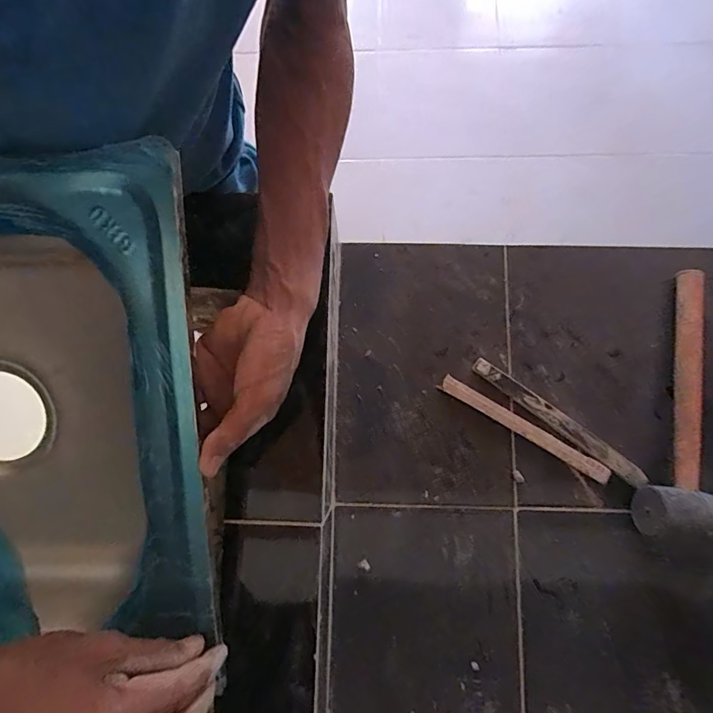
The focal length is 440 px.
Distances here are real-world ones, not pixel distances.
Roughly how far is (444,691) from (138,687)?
32.0 centimetres

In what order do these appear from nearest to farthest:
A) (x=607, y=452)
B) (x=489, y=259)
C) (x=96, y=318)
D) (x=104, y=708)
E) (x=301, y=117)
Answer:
(x=104, y=708), (x=301, y=117), (x=96, y=318), (x=607, y=452), (x=489, y=259)

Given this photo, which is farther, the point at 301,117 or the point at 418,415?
the point at 418,415

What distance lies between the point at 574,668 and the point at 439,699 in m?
0.140

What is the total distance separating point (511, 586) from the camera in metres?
0.454

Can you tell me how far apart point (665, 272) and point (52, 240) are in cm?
63.9

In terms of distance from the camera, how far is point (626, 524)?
45.4cm

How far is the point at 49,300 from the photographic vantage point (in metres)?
0.406

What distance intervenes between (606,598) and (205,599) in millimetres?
394

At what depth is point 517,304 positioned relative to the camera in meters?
0.508

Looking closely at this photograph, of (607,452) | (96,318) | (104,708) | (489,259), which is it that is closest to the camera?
(104,708)

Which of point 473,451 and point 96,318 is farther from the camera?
point 473,451

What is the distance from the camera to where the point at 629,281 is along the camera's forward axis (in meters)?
0.515

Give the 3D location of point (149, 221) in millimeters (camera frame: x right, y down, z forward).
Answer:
(-136, -88, 287)

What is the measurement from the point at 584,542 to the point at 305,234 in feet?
1.378

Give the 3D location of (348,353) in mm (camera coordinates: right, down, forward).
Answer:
(-9, -3, 493)

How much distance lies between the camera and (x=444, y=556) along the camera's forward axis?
458 mm

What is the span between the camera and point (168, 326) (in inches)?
11.62

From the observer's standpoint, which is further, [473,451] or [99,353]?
[473,451]

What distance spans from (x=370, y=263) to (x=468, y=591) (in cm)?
37.2

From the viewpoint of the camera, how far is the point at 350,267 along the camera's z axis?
510mm

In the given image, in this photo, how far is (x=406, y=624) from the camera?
450mm

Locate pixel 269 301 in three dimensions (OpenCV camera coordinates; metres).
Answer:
(-0.066, -0.042, 0.332)
